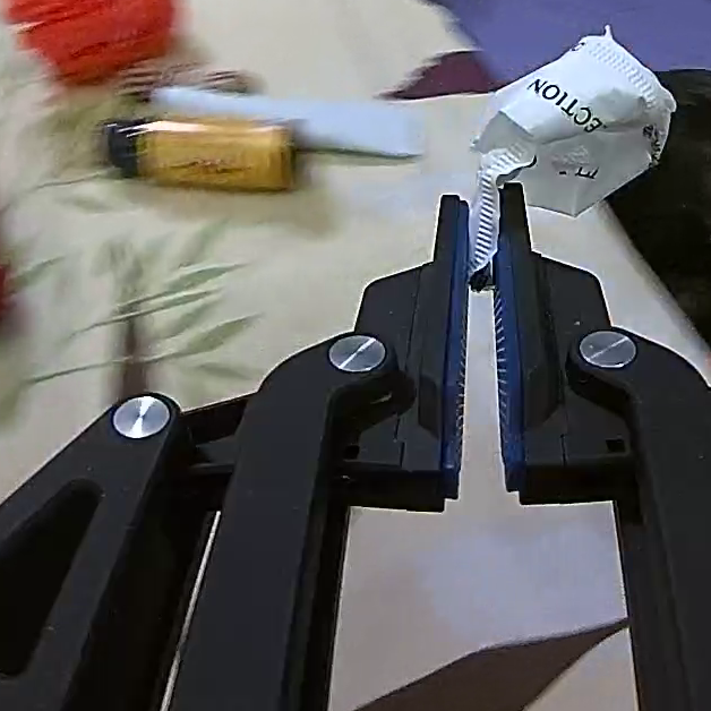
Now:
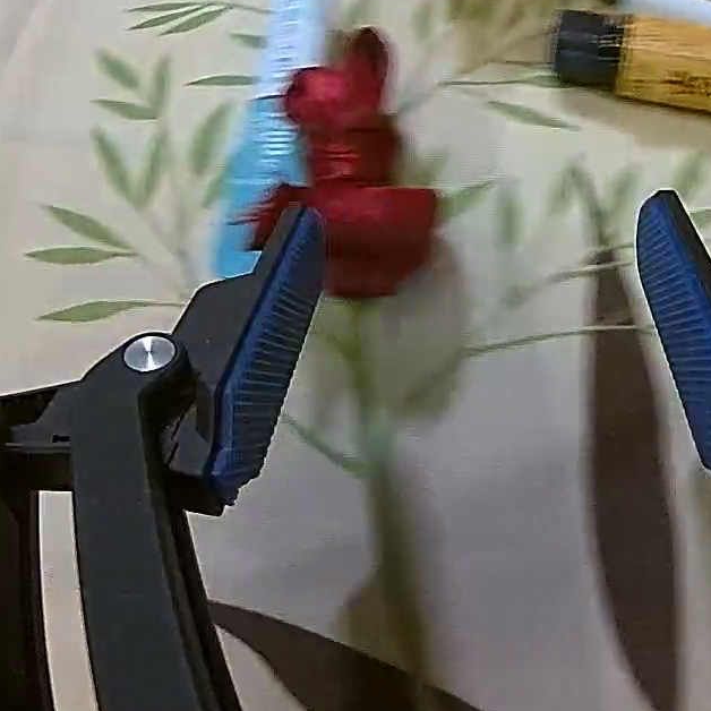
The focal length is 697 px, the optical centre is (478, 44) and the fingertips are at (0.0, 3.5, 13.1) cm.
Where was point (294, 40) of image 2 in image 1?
out of view
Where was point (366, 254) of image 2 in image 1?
out of view
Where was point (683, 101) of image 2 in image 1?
[202, 180]
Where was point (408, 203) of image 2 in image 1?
out of view
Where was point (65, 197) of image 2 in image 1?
out of view
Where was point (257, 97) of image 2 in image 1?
out of view
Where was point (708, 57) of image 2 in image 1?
[206, 143]
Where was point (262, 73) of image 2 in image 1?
out of view
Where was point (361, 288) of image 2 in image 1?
out of view
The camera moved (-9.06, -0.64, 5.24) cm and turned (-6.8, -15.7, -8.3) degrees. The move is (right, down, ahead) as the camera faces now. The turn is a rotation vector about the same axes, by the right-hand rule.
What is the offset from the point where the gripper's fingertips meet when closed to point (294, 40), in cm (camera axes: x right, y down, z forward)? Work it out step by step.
Same point in image 1: out of view, so can't triangulate
Depth: about 19.0 cm
Right of the camera = (x - centre x) * depth / focal length = (294 - 478) * 19.0 / 697 = -5.0 cm
Down from the camera = (y - centre y) * depth / focal length = (40 - 44) * 19.0 / 697 = -0.1 cm
Offset = (right, down, depth) - fingertips = (-5.0, -0.1, 19.0) - (0.0, 3.5, 13.1) = (-5.0, -3.6, 5.9) cm
Between the fingers? no
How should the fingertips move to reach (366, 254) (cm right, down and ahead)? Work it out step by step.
Same point in image 1: out of view, so can't triangulate
Depth: about 14.1 cm
Right of the camera: about -2.4 cm
Down from the camera: about 4.4 cm
Offset = (right, down, depth) - fingertips = (-2.4, 4.4, 14.1) - (0.0, 3.5, 13.1) = (-2.4, 0.9, 1.0) cm
Between the fingers? maybe
